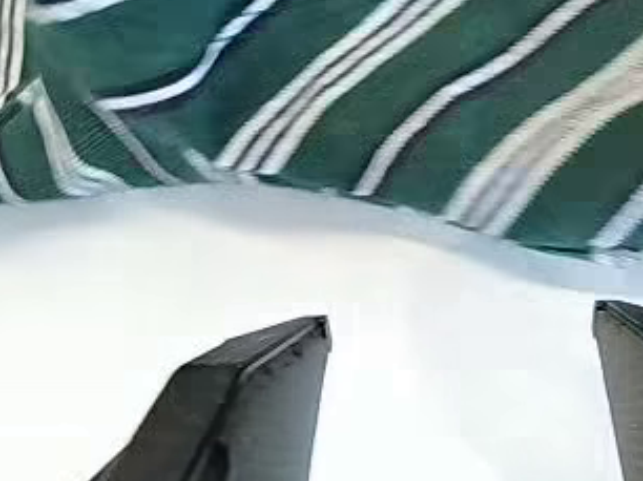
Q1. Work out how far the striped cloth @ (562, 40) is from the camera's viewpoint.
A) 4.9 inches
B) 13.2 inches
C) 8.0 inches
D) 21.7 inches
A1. A

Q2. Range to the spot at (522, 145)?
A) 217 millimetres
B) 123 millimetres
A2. B

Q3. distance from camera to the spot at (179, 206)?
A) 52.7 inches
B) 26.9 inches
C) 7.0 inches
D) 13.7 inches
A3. C

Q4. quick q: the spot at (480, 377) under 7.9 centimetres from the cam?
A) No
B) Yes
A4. A

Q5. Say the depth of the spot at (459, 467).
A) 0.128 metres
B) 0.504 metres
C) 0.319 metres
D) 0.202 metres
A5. A

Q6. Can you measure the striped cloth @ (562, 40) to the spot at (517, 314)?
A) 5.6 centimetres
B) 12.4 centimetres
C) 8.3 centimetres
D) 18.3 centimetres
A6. A

